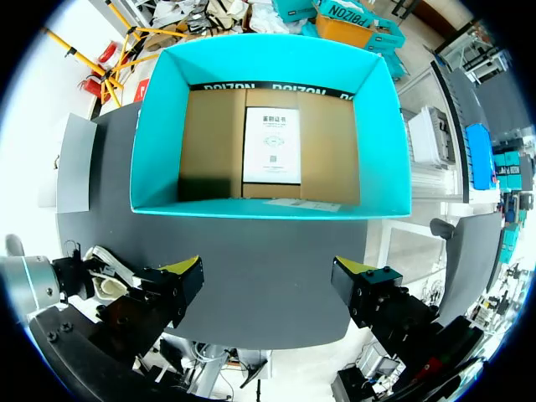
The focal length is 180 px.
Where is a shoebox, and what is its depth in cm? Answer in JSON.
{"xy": [160, 135], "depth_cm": 25.1}
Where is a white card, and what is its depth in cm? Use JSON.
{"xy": [270, 146], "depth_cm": 34.7}
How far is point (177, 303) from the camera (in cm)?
7.0
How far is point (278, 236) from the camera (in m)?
0.352
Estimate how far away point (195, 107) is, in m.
0.337
